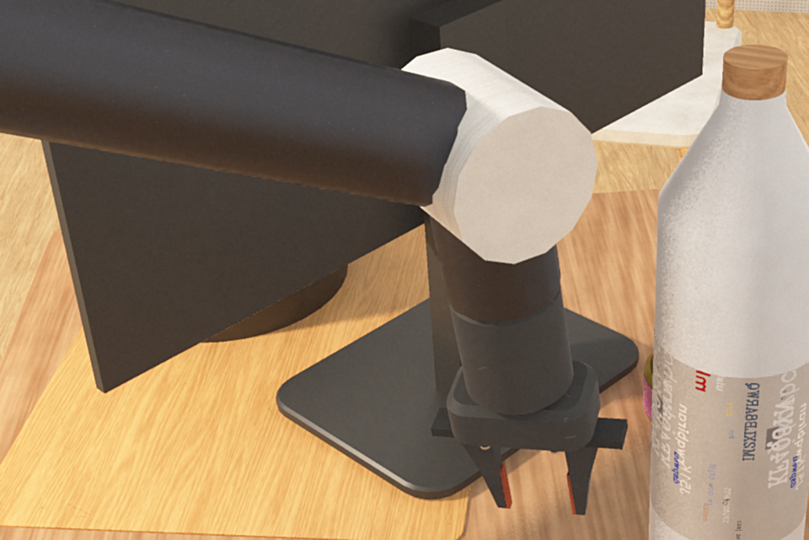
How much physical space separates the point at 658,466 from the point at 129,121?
41.3 centimetres

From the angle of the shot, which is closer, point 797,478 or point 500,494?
point 500,494

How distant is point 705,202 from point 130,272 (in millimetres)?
301

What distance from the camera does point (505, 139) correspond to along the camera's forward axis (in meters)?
0.548

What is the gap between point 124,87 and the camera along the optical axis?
0.476m

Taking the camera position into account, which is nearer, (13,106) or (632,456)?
(13,106)

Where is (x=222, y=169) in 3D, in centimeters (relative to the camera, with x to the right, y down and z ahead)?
(-6.8, -3.7, 52.3)

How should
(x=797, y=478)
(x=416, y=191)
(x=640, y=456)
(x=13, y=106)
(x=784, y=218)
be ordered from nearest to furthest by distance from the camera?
(x=13, y=106)
(x=416, y=191)
(x=784, y=218)
(x=797, y=478)
(x=640, y=456)

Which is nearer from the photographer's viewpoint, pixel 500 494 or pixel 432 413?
pixel 500 494

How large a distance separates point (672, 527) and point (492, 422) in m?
0.187

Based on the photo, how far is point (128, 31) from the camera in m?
0.479

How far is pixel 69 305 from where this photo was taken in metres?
1.117

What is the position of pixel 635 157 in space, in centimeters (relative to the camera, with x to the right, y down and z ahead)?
(48.0, -23.3, 291.9)

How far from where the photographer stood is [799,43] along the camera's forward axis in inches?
132.50

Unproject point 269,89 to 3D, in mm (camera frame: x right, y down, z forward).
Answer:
(-49, -65, 506)

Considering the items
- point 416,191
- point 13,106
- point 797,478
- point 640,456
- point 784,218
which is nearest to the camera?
point 13,106

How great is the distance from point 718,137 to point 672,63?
366 mm

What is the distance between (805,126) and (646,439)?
7.263ft

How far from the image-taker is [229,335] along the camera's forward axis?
1051 millimetres

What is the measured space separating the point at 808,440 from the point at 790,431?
2.4 centimetres

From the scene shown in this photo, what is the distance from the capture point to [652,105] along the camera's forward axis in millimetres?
2057

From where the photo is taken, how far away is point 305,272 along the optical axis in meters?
0.840

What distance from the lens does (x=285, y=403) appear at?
0.964m
